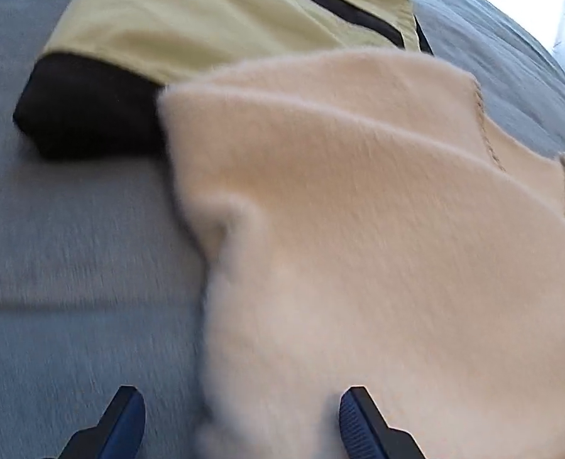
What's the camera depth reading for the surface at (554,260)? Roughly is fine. 20 centimetres
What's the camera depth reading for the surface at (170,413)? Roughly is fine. 11 centimetres
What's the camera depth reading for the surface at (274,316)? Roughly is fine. 13 centimetres
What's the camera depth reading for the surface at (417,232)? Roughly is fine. 17 centimetres
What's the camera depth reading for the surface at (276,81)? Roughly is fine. 19 centimetres
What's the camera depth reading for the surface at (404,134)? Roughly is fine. 19 centimetres
